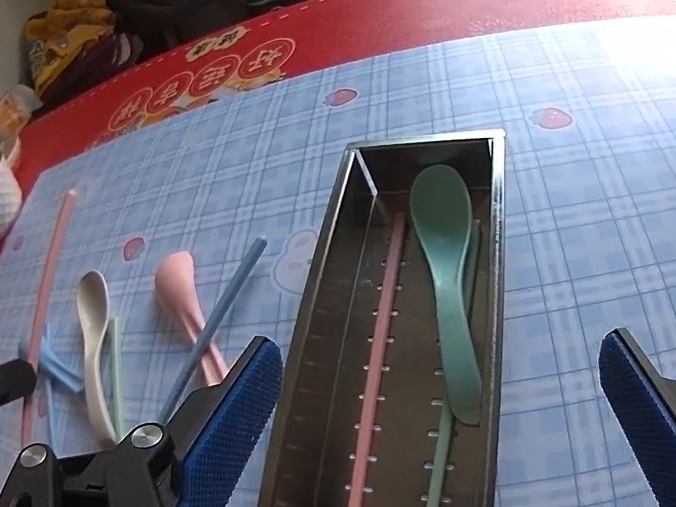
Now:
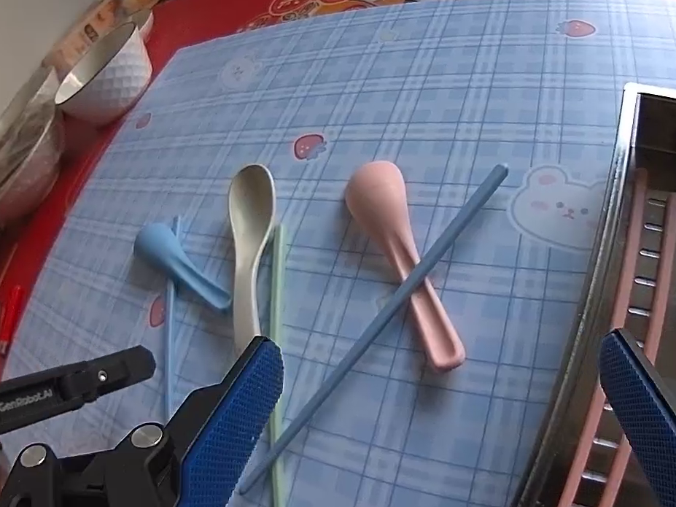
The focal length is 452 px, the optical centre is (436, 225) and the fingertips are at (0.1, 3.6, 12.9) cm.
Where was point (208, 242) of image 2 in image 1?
[70, 341]
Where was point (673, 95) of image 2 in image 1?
[399, 140]
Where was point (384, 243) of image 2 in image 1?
[180, 320]
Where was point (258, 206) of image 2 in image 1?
[97, 305]
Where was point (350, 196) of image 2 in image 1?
[156, 286]
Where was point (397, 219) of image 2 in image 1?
[188, 299]
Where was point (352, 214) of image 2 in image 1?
[159, 300]
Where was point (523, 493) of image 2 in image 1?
[260, 504]
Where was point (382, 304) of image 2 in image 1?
[181, 369]
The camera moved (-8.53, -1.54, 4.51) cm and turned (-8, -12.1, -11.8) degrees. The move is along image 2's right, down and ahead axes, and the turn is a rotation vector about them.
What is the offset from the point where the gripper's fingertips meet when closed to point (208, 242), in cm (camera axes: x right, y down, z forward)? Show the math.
Same point in image 1: (70, 341)
Lens distortion: too large to triangulate
Depth ~ 29.1 cm
Right of the camera ~ -16.1 cm
Down from the camera ~ 1.2 cm
From the fingertips = (right, down, depth) - fingertips = (-16.1, 1.2, 29.1) - (0.1, 3.6, 12.9) = (-16.2, -2.4, 16.2) cm
Between the fingers? no
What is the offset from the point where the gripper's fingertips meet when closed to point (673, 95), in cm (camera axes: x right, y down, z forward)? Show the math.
Same point in image 1: (399, 140)
Lens distortion: too large to triangulate
Depth ~ 20.9 cm
Right of the camera ~ 12.6 cm
Down from the camera ~ -6.9 cm
From the fingertips = (right, down, depth) - fingertips = (12.6, -6.9, 20.9) - (0.1, 3.6, 12.9) = (12.5, -10.5, 8.0) cm
Between the fingers? no
